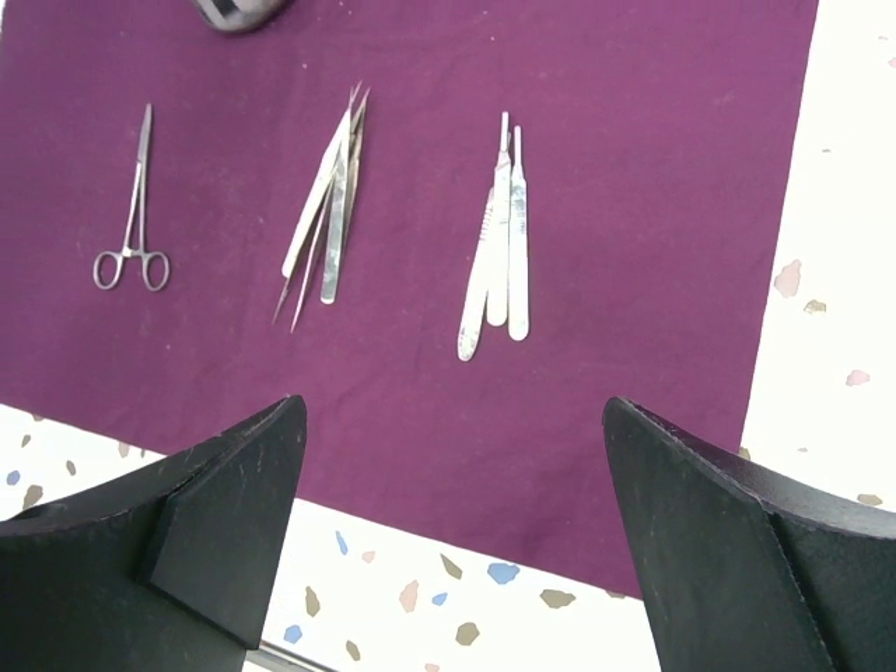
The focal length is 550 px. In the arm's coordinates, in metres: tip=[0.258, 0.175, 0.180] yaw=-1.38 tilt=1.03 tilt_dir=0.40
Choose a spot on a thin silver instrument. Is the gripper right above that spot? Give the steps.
Thin silver instrument: pixel (518, 304)
Going straight down, the gripper lands at: (552, 411)
Gap right in the image ≈ -0.018 m
Gap up in the image ≈ 0.060 m
Image right, in the arm's axes = (cos(yaw), sin(yaw)) = (cos(-1.38), sin(-1.38)) = (0.190, -0.982)
Image up, in the arm's axes = (-sin(yaw), cos(yaw)) = (0.982, 0.190)
Move = gap right × image right + gap up × image up = -0.018 × (0.190, -0.982) + 0.060 × (0.982, 0.190) = (0.056, 0.029) m
Goal = tip + move = (0.258, 0.175) + (0.056, 0.029) = (0.314, 0.204) m
Distance to move = √(0.056² + 0.029²) = 0.063 m
Lined up (within 0.02 m)? 0.063 ≥ 0.02, so no
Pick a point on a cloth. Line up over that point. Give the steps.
Cloth: pixel (654, 108)
Going straight down, the gripper lands at: (552, 411)
Gap right in the image ≈ 0.060 m
Gap up in the image ≈ 0.165 m
Image right, in the arm's axes = (cos(yaw), sin(yaw)) = (cos(-1.38), sin(-1.38)) = (0.190, -0.982)
Image up, in the arm's axes = (-sin(yaw), cos(yaw)) = (0.982, 0.190)
Move = gap right × image right + gap up × image up = 0.060 × (0.190, -0.982) + 0.165 × (0.982, 0.190) = (0.173, -0.028) m
Goal = tip + move = (0.258, 0.175) + (0.173, -0.028) = (0.431, 0.147) m
Distance to move = √(0.173² + (-0.028)²) = 0.175 m
Already lined up (within 0.02 m)? 0.175 ≥ 0.02, so no
